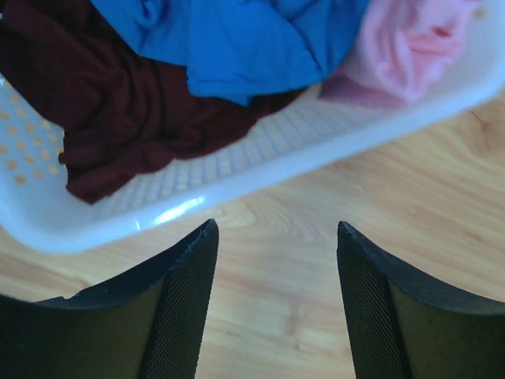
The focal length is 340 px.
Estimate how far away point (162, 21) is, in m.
0.23
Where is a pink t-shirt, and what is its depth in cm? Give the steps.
Position in the image: (419, 15)
Opposite edges: (364, 17), (451, 64)
Size in pixels = √((451 − 364)² + (64 − 17)²) = 99 px
Actual size ≈ 6.4 cm
Distance from the camera = focal length × actual size / size in pixels = 340 × 6.4 / 99 = 22.0 cm
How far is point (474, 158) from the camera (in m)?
0.35
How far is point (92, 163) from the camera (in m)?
0.24
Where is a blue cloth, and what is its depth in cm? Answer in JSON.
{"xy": [251, 33], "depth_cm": 21.5}
